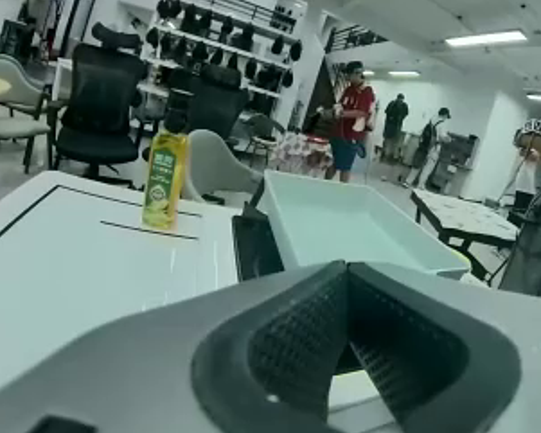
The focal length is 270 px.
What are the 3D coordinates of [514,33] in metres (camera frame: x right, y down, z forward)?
(2.485, -1.759, 1.613)

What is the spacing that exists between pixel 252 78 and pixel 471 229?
2742mm

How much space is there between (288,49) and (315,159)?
156.3 cm

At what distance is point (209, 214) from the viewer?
12.76 inches

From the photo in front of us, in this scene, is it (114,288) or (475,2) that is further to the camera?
(475,2)

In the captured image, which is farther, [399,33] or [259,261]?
[399,33]

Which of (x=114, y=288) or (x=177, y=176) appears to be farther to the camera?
(x=177, y=176)

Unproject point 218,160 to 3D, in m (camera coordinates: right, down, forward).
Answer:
(-0.223, -0.226, 1.150)

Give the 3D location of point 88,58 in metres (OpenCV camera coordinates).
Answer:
(-1.208, -0.887, 1.442)

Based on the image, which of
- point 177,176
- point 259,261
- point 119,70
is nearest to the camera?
point 259,261

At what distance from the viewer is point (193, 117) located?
6.026 ft

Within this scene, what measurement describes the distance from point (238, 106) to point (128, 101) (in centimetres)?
75.4

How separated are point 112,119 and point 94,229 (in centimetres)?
166.8

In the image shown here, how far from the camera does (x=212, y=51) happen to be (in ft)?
9.013

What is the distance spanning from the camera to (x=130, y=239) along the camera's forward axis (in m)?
0.355

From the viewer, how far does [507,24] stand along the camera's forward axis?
6.250 ft

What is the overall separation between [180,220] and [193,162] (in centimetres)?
63.5

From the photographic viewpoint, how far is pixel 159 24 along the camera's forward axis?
8.198 feet

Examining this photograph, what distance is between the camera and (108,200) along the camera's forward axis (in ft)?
1.347

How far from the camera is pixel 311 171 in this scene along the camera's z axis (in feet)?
8.691

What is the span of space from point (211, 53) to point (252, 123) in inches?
37.62

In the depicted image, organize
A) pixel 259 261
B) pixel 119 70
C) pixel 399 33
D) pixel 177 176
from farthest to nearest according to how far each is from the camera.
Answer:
pixel 399 33 > pixel 119 70 > pixel 177 176 > pixel 259 261

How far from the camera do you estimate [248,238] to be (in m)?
0.289
